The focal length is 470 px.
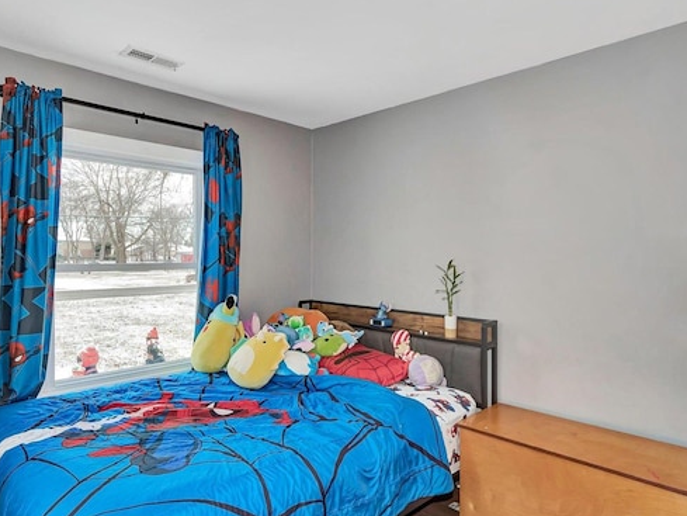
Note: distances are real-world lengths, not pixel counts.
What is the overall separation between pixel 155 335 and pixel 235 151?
1405 mm

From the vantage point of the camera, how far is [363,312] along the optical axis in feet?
11.7

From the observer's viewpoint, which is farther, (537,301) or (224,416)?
(537,301)

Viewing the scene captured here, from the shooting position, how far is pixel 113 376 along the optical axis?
291 centimetres

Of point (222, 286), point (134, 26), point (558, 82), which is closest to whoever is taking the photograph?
point (134, 26)

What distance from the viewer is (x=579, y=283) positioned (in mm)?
2515

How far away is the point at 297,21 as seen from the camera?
7.13ft

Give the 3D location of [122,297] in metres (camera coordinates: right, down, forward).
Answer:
(-1.43, 0.25, 3.00)

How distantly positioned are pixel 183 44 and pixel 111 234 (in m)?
1.27

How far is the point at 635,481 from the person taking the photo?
1.87 meters

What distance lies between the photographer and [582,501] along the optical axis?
2.00 metres

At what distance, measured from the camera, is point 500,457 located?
2.24m

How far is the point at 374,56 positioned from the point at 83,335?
2368mm

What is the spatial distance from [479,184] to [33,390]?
2772mm

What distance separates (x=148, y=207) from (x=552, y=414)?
277 cm

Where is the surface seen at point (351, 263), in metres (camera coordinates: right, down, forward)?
(0.06, 0.04, 3.69)

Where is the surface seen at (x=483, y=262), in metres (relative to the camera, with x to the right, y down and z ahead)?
(0.86, 0.03, 2.90)

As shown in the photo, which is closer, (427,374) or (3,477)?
(3,477)

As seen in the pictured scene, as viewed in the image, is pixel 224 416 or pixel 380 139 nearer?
pixel 224 416

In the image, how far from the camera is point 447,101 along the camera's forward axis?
309 centimetres

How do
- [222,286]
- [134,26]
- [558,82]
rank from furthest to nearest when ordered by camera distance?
[222,286]
[558,82]
[134,26]

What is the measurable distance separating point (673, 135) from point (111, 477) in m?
2.75

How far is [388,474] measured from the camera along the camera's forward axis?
2.08m
